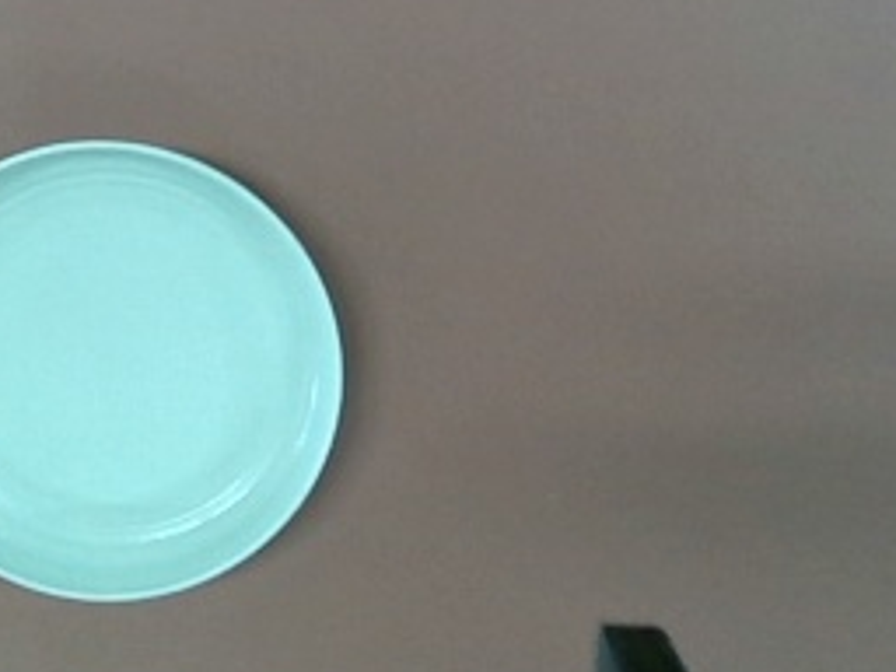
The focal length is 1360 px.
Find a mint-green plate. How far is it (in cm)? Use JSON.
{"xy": [106, 358], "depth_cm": 58.4}
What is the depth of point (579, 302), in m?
0.58
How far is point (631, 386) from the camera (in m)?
0.59
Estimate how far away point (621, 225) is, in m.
0.58
